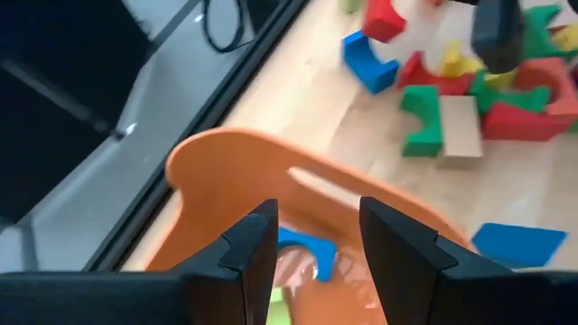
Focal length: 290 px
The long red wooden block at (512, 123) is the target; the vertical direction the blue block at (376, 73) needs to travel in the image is down.
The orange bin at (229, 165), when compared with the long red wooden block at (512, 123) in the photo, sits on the left.
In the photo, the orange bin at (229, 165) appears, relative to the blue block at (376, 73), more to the left.
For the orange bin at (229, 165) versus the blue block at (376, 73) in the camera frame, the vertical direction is down.
